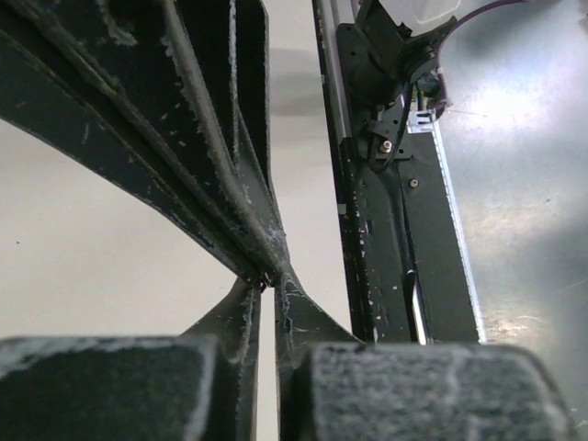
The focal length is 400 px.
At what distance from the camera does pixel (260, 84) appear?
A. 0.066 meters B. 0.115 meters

B

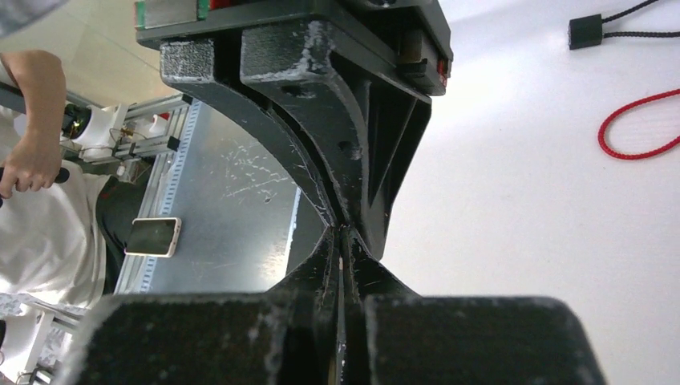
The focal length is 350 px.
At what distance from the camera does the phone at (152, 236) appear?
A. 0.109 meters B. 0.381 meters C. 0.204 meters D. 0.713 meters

D

